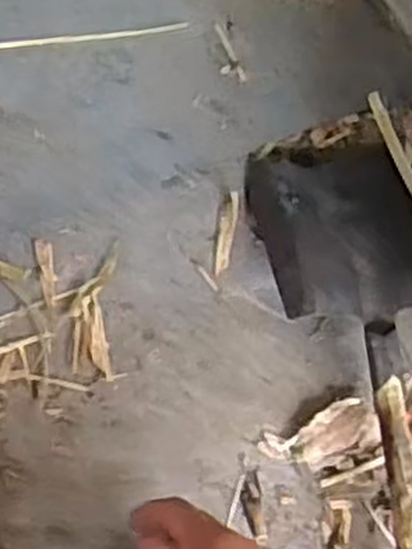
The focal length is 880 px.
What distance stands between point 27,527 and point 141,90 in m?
0.331

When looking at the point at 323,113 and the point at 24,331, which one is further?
the point at 323,113

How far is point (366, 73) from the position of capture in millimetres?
709

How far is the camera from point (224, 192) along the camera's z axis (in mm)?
665

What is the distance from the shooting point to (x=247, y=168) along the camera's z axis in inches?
26.68

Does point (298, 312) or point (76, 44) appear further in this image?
point (76, 44)

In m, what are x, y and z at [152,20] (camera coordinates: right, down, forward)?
(-0.043, -0.202, 0.702)

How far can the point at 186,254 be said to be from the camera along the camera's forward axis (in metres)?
0.649

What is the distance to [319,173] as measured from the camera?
656 millimetres

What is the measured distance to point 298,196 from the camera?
0.648 metres

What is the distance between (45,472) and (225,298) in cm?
17.9

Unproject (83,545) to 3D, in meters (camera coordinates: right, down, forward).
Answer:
(-0.081, 0.178, 0.570)

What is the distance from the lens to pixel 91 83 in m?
0.663

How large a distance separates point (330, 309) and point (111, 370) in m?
0.156

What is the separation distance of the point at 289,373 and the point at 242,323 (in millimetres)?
49

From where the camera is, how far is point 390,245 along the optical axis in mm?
639

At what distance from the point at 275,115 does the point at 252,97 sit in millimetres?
23

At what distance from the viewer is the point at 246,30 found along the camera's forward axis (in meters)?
0.713

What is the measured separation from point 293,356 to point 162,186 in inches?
6.22

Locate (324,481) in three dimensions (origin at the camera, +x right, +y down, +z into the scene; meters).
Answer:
(0.081, 0.143, 0.618)

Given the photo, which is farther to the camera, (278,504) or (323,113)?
(323,113)
